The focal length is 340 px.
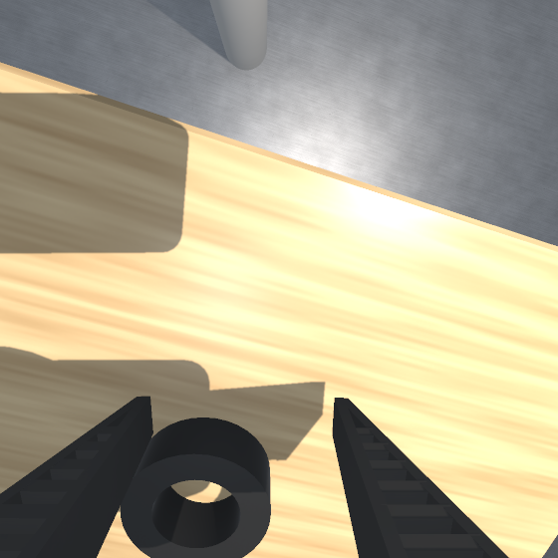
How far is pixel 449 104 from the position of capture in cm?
77.7

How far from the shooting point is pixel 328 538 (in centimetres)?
15.6

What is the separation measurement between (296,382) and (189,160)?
8.8 centimetres

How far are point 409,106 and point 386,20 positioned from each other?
0.583 feet

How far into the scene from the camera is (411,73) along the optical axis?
75.7cm

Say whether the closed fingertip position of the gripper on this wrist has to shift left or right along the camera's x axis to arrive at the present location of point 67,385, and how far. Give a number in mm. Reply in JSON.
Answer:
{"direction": "left", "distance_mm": 67}

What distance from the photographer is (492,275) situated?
0.12 meters

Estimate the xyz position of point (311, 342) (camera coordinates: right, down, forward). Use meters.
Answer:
(0.012, 0.024, 0.128)

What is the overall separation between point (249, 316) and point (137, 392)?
0.175 ft

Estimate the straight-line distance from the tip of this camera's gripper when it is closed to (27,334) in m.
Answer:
0.08

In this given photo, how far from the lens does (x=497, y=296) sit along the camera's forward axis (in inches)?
4.97

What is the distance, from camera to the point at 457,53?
0.75 metres

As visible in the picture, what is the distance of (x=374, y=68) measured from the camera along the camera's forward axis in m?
0.75

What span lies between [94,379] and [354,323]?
100 millimetres

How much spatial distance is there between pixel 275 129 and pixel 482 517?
2.535ft

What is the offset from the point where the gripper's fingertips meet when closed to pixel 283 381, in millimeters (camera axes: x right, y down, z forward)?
(14, -9, 11)

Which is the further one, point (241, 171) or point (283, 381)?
point (283, 381)

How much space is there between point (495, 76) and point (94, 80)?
88.2cm

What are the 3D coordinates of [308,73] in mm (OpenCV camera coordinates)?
(64, -449, 749)

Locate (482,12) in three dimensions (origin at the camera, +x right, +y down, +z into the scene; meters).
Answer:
(0.434, -0.568, 0.730)

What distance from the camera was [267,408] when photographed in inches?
5.33

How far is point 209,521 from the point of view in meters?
0.14
